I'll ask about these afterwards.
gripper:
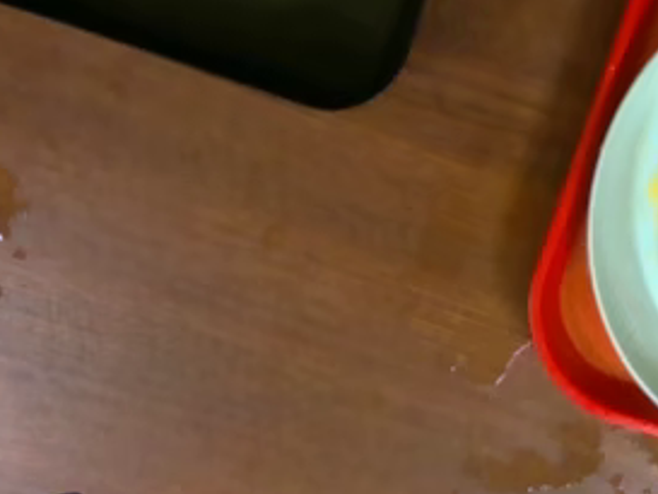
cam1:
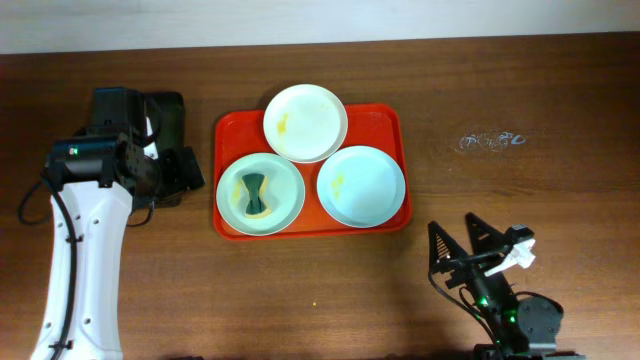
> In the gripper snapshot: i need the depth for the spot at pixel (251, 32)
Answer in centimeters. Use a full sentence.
The distance between the lens and the spot at pixel (251, 32) is 29.4cm.
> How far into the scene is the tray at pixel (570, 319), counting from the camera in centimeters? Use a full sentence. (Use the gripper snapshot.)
Relative to the camera, the tray at pixel (570, 319) sits at a depth of 29.4cm.
